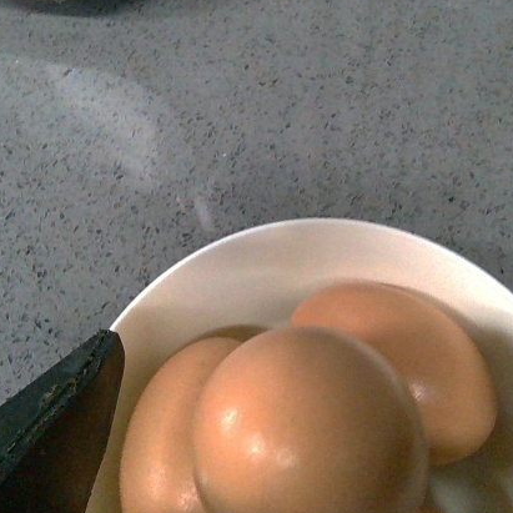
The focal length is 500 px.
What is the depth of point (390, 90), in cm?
22.6
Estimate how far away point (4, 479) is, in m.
0.065
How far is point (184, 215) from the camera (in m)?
0.197
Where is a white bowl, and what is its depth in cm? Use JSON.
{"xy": [249, 277], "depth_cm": 13.6}
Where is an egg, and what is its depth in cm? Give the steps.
Position in the image: (438, 358)
Opposite edges: (336, 285), (488, 436)
Size in the image = √((488 - 336)² + (436 - 285)²) = 214 px
Physical size ≈ 5.0 cm
Depth = focal length · physical size / size in the image = 500 · 5.0 / 214 = 11.7 cm
